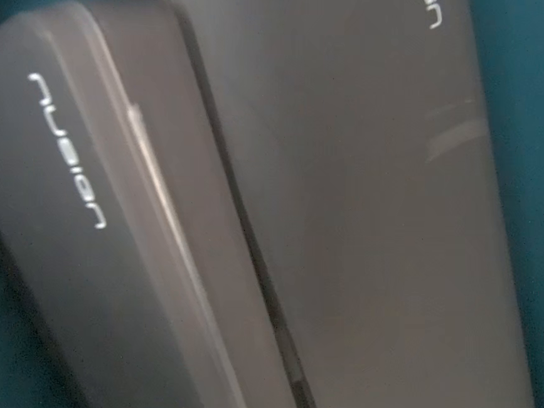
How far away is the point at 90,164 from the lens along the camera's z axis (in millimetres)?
79

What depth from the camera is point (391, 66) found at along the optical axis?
104mm

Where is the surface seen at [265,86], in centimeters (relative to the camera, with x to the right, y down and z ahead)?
(-0.2, -2.5, 9.6)

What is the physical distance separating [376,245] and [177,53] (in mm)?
67

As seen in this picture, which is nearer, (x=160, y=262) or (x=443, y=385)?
(x=160, y=262)

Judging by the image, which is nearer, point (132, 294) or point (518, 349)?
point (132, 294)

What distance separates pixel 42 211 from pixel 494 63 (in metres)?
0.13

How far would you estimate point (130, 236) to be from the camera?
8.2 centimetres

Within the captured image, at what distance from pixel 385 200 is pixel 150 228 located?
0.06 metres

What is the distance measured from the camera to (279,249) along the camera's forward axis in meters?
0.11

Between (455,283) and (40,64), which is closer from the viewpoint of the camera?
(40,64)

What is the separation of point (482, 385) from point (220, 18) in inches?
4.89

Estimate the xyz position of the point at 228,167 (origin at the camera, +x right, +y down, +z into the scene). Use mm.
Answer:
(-11, -8, 98)

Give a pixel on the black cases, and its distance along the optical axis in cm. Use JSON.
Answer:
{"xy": [327, 193], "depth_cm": 10.6}

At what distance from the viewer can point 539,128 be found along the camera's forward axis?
0.412 feet

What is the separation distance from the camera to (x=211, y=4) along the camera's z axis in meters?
0.09

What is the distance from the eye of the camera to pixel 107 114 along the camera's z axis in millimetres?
77

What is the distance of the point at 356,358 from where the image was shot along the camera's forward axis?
0.389ft
